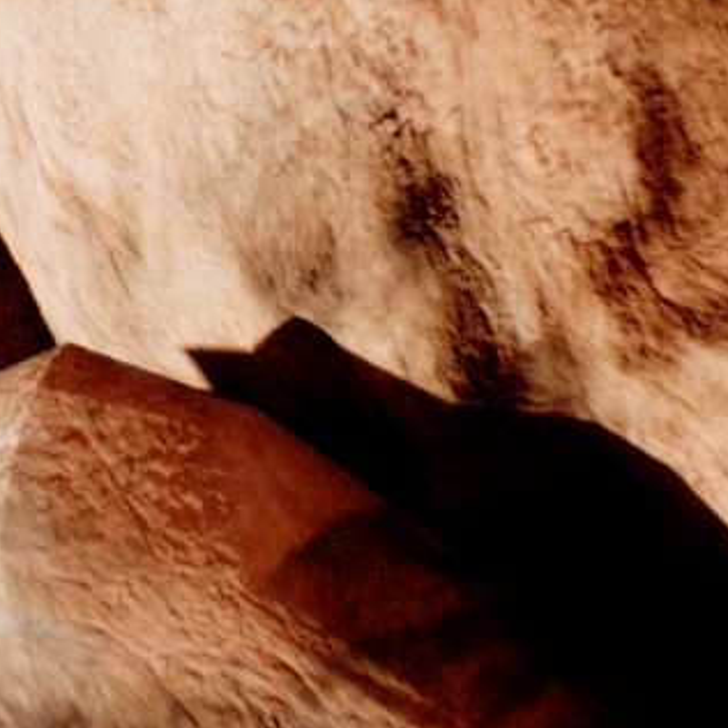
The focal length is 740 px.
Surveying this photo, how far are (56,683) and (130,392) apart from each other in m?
1.45

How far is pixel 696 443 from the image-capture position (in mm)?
3631

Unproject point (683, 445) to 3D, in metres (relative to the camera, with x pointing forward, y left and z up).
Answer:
(3.68, -1.35, -0.31)

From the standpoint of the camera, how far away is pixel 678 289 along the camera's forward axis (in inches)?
131

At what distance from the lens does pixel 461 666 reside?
3.57 meters

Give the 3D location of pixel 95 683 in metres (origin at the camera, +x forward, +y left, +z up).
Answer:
(3.70, 1.32, -1.51)

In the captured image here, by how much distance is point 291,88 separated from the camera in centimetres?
387

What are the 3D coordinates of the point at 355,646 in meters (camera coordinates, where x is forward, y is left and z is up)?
(3.46, 0.07, -1.16)

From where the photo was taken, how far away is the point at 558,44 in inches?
129

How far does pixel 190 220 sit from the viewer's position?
4637 millimetres

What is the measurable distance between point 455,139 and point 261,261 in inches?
52.7

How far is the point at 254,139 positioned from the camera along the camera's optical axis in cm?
407

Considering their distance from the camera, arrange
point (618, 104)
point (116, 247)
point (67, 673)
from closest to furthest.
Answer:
point (618, 104)
point (67, 673)
point (116, 247)

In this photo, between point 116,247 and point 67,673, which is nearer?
point 67,673

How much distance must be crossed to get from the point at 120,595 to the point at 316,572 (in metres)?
0.91

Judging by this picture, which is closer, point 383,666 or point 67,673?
point 383,666

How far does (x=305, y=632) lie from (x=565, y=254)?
6.51ft

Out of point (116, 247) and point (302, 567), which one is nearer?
point (302, 567)

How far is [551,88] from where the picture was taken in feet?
10.9

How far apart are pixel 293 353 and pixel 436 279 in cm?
127

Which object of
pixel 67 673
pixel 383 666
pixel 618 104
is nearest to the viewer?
pixel 618 104

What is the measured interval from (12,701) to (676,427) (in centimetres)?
350

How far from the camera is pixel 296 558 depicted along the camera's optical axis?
11.5ft
